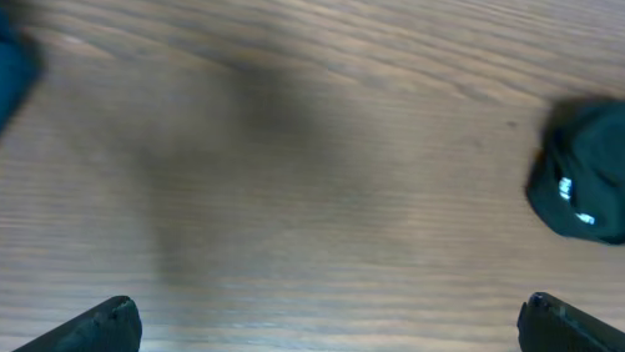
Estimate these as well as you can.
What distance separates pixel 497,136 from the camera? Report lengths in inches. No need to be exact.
Approximately 12 inches.
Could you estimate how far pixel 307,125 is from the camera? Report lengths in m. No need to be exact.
Pixel 307,125 sits about 0.27 metres away.
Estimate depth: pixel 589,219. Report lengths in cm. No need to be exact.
I'd estimate 29 centimetres.
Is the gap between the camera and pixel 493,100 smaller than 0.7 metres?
Yes
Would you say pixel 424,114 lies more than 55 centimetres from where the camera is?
No
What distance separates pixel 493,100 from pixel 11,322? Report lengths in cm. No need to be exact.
Around 34 centimetres.
